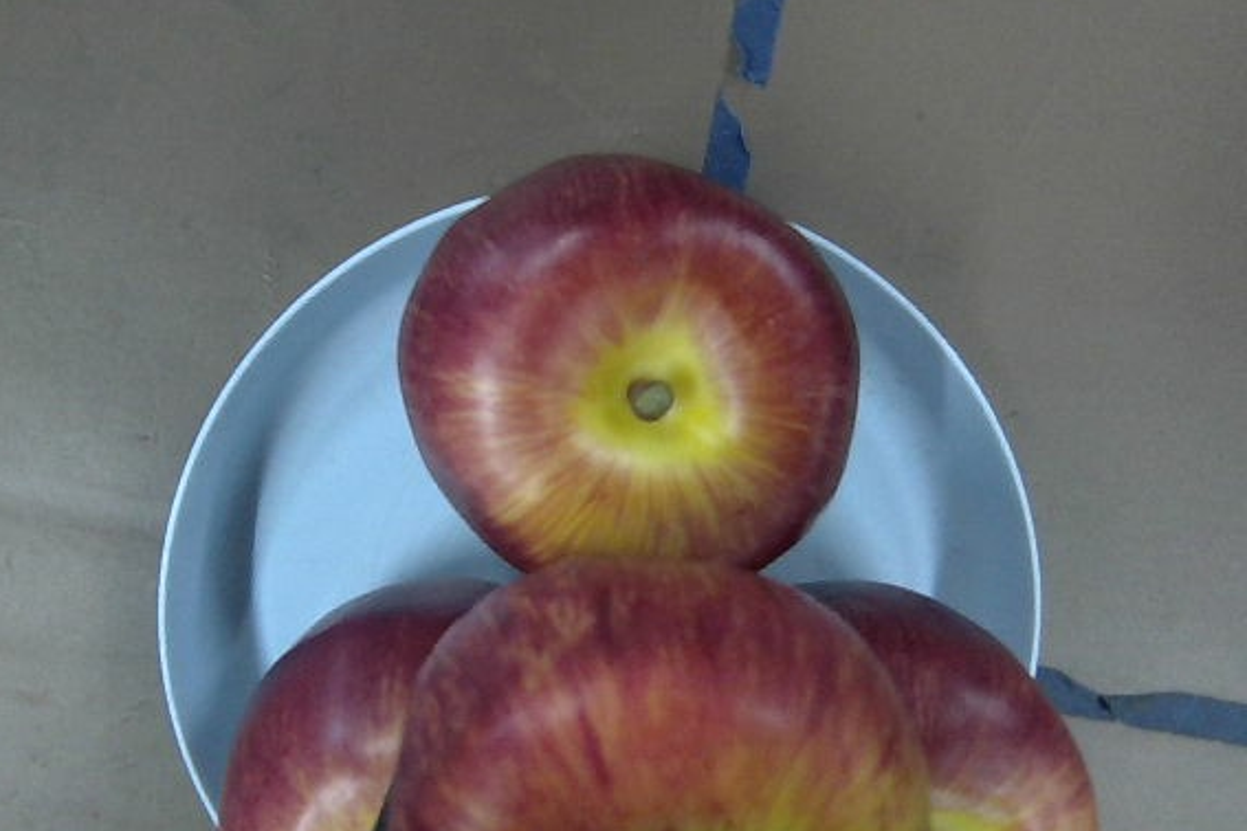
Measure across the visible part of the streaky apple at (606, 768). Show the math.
Real span ≈ 6.1 cm
Edges: (399, 768), (922, 768)
Span in pixels = 922 − 399 = 523 px
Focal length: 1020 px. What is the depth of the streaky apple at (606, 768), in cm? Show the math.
Distance = focal length × real span ÷ span in pixels = 1020 × 6.1 ÷ 523 = 11.9 cm
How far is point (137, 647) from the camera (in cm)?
23.2
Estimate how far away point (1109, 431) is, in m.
0.225
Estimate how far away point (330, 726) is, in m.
0.167
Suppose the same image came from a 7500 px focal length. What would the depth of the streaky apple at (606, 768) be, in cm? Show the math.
Distance = focal length × real span ÷ span in pixels = 7500 × 6.1 ÷ 523 = 87.5 cm
